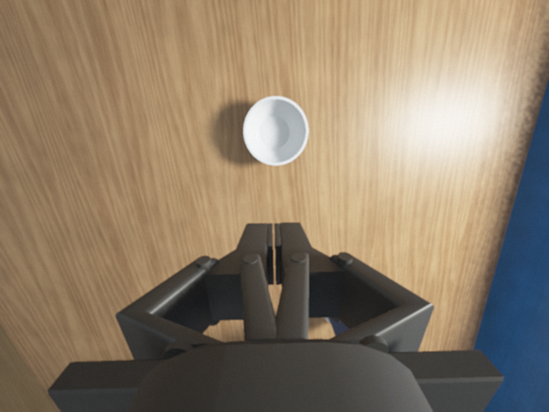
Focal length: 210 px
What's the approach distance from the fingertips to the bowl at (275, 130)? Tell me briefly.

Roughly 253 millimetres ahead of the tips.

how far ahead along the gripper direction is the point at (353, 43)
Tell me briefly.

Still 276 millimetres.

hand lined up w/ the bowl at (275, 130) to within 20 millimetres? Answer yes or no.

no

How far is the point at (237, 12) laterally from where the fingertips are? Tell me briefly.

It comes to 44 millimetres left.

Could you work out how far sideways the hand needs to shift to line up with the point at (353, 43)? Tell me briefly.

116 millimetres right or so.

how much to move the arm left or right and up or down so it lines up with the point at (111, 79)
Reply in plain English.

215 millimetres left and 99 millimetres up to line up with the point at (111, 79).

